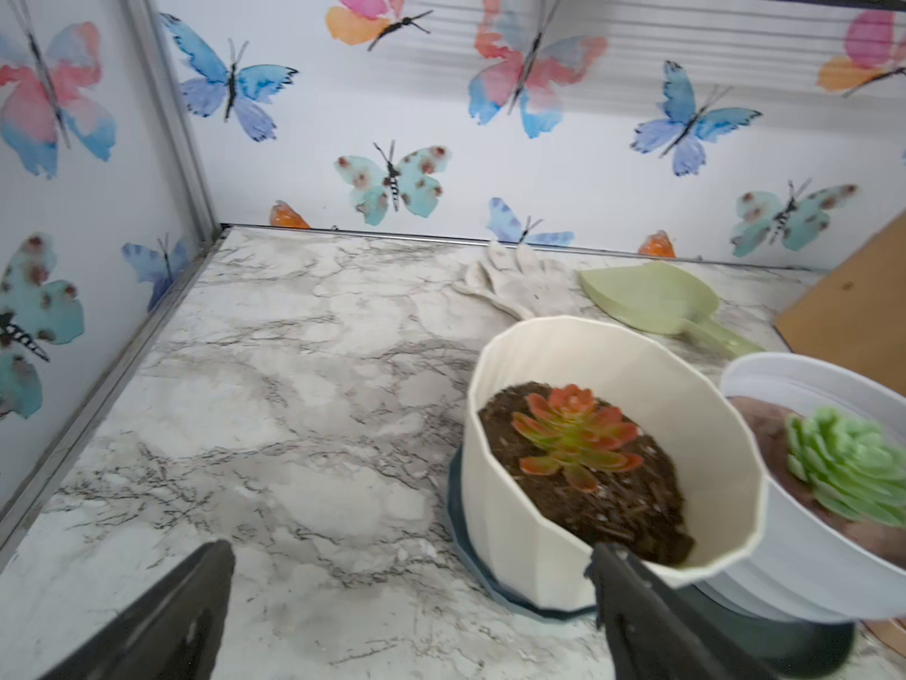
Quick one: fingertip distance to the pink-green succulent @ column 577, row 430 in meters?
0.141
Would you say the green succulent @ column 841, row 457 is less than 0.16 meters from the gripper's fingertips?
No
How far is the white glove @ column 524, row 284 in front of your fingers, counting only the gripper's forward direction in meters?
0.378
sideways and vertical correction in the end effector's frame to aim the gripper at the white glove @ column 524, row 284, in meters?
right by 0.137, down by 0.057
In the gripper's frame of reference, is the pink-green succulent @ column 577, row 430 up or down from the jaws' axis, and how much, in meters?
down by 0.042
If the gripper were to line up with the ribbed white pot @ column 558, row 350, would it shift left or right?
right
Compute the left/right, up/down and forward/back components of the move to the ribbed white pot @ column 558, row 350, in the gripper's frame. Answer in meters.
right by 0.098, down by 0.028, forward by 0.161
